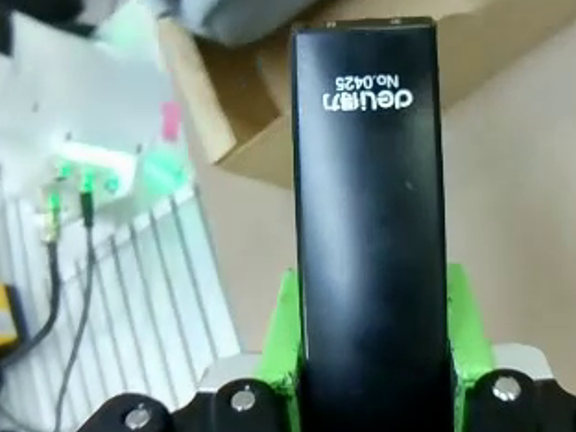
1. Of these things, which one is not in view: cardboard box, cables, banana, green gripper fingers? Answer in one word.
Banana
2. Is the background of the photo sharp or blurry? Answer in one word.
Blurry
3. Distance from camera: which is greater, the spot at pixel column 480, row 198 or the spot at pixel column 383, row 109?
The spot at pixel column 480, row 198
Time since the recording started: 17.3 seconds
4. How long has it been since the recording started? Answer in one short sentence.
It has been 17.3 seconds since the recording started.
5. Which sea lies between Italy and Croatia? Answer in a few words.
The Adriatic Sea
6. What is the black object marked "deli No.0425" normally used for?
Fastening sheets of paper together
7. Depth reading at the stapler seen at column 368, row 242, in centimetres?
12.2 centimetres
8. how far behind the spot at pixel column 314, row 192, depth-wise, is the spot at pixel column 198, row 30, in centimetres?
20.2 centimetres
